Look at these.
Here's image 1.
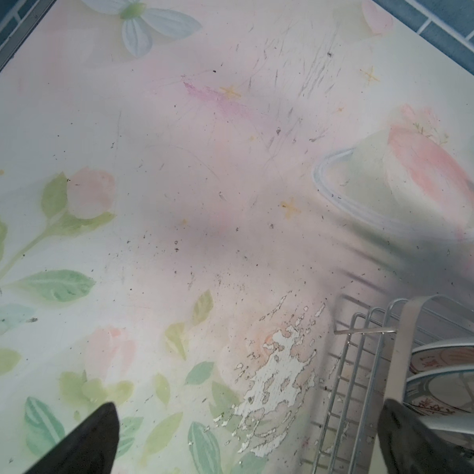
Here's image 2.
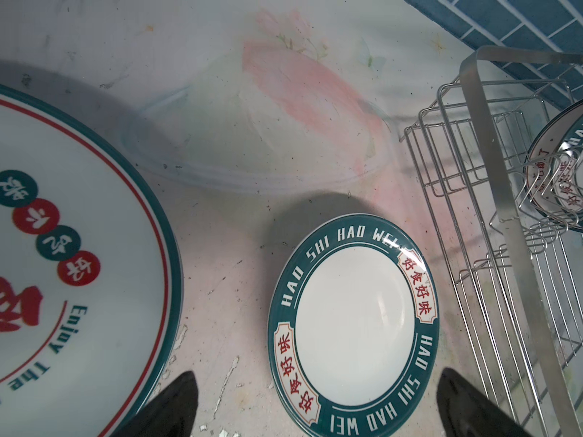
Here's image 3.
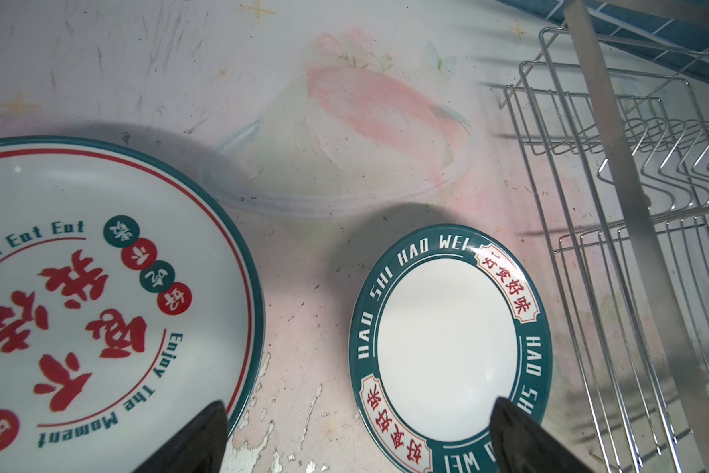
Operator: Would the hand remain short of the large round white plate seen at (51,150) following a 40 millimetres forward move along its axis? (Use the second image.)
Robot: Yes.
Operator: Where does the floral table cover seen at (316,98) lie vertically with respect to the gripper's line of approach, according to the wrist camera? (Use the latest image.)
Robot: Up: 98 millimetres.
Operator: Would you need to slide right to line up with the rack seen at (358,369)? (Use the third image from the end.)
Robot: Yes.
